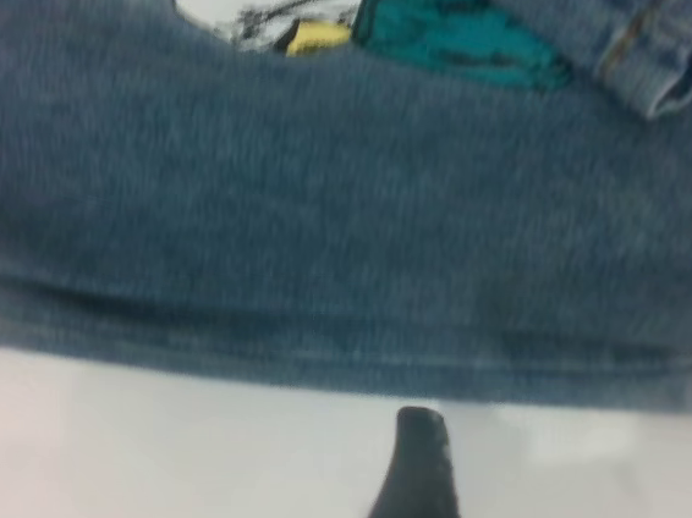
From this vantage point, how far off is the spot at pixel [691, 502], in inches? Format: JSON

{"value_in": 7.9}

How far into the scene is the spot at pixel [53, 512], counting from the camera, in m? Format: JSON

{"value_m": 0.229}

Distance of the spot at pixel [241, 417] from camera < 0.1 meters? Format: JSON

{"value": false}

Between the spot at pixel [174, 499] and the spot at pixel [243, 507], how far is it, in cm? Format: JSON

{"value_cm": 2.2}

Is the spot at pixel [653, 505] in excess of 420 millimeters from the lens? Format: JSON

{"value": false}

